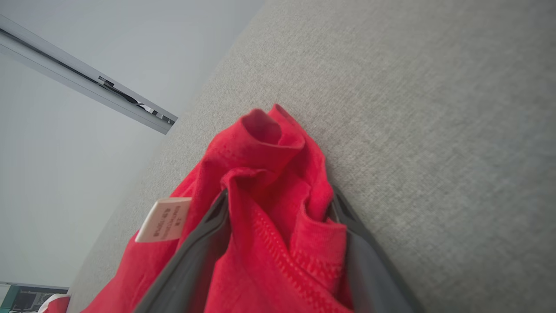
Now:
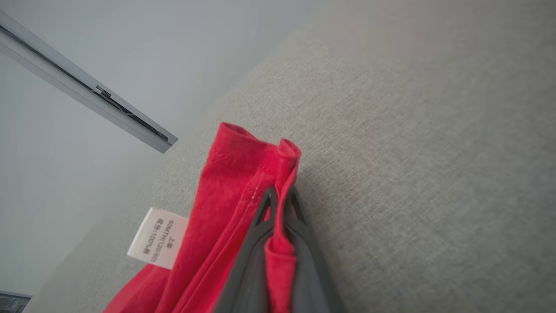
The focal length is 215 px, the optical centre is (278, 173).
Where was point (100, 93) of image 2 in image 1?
[103, 83]
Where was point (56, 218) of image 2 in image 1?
[82, 212]
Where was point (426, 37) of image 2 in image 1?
out of view
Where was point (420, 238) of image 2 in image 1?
[412, 110]
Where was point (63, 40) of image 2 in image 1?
[59, 34]
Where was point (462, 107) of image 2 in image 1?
out of view
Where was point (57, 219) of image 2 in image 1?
[83, 213]
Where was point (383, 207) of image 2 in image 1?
[374, 95]
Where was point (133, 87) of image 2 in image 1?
[132, 73]
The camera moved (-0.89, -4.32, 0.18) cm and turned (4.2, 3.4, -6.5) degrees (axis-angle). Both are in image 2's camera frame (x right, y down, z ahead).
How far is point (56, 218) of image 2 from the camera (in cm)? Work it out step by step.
Same point in image 1: (82, 212)
Lens distortion: too large to triangulate
Depth by eye ≈ 69.7 cm
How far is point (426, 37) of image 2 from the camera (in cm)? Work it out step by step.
Same point in image 1: out of view, so can't triangulate
Depth by eye ≈ 15.5 cm
